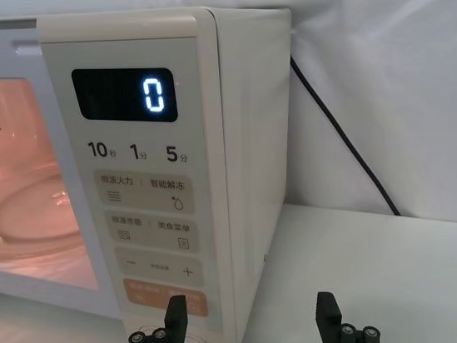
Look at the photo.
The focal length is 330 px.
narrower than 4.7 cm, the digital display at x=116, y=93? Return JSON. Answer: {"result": true}
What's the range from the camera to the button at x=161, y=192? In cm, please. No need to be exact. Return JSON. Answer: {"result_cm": 18}
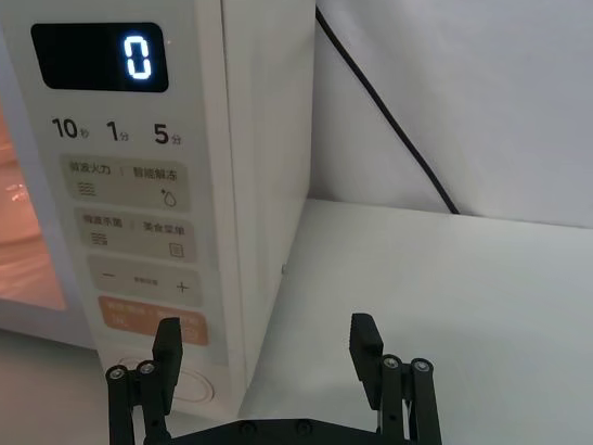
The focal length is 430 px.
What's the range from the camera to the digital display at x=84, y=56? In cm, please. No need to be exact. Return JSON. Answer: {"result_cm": 16}
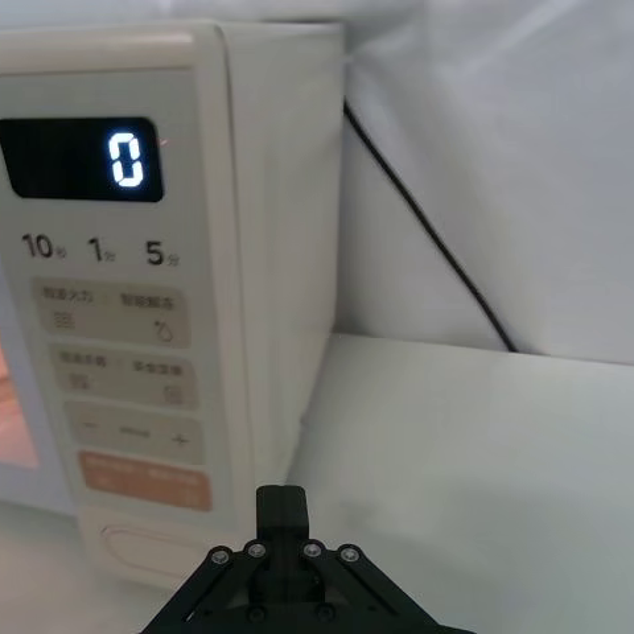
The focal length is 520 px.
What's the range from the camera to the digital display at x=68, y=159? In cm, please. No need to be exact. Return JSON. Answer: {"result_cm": 16}
